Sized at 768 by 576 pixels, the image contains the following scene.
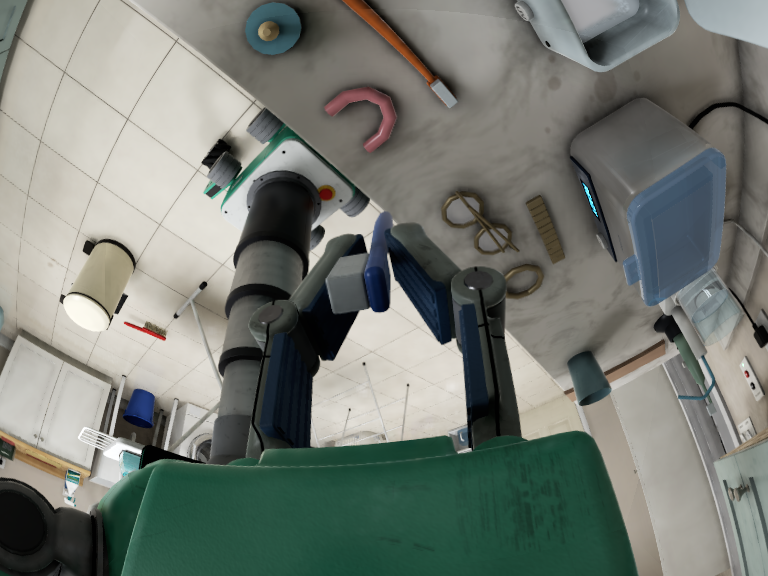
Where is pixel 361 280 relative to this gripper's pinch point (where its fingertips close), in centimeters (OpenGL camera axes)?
(-0.4, -0.5, 4.0)

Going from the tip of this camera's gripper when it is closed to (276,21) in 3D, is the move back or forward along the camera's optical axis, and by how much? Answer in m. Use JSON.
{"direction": "forward", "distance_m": 0.080}

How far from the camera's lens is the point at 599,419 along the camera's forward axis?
2.803m

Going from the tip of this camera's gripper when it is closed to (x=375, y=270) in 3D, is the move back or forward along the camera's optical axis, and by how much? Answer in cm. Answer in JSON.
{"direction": "back", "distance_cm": 4.2}

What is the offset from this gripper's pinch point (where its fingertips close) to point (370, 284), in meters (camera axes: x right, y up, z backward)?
(-0.002, -0.006, 0.042)

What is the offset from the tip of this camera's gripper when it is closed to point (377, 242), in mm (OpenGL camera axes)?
(-1, 10, -6)

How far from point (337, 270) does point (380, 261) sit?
0.012 meters

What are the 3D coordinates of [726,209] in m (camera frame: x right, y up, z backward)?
(0.572, 0.131, -0.387)

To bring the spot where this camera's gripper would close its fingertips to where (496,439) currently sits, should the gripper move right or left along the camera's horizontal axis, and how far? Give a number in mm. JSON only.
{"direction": "right", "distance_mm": 21}

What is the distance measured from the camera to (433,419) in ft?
10.435

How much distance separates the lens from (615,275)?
483 millimetres

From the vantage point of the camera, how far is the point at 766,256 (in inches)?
14.31

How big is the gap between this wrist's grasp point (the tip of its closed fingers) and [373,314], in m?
1.775

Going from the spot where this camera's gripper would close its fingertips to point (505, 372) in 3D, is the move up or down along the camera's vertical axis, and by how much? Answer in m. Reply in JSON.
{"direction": "down", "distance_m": 0.026}

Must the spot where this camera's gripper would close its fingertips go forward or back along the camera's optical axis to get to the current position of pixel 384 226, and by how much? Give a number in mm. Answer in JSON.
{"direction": "forward", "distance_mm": 46}

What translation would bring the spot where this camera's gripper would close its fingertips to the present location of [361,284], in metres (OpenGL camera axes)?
(-0.004, -0.006, 0.040)

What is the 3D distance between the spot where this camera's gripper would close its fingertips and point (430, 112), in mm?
225

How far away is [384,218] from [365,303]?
122 mm

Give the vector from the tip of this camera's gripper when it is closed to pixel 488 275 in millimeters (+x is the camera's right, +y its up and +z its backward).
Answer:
(29, -4, 36)
